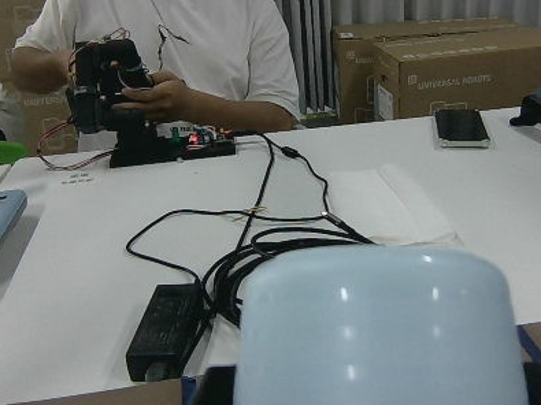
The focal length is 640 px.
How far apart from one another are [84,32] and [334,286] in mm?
1347

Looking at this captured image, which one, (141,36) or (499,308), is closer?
(499,308)

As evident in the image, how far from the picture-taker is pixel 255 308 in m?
0.127

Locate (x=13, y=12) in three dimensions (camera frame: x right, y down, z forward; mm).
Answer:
(-1027, -761, 2600)

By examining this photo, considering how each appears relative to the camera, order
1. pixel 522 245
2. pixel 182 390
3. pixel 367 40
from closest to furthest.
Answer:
1. pixel 182 390
2. pixel 522 245
3. pixel 367 40

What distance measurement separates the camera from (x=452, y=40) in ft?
9.255

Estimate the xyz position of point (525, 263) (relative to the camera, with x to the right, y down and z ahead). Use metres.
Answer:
(0.275, 0.066, 0.673)

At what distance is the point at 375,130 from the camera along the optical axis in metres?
1.076

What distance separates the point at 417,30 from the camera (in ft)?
10.098

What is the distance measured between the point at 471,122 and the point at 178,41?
25.23 inches

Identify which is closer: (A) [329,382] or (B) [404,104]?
(A) [329,382]

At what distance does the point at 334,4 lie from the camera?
10.702 ft

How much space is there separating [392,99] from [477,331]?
266.1 cm

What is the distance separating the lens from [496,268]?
0.131m

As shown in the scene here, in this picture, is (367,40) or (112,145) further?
(367,40)

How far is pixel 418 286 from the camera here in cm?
12.1

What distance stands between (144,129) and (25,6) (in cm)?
187.4

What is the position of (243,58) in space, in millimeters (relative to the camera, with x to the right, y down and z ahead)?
(-60, -316, 1388)

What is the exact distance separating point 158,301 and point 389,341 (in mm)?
528

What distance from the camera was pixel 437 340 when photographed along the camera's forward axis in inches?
4.47

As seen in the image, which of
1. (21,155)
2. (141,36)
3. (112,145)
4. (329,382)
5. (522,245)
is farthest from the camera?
(141,36)

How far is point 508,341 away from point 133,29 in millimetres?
1317

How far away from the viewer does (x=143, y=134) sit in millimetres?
1037
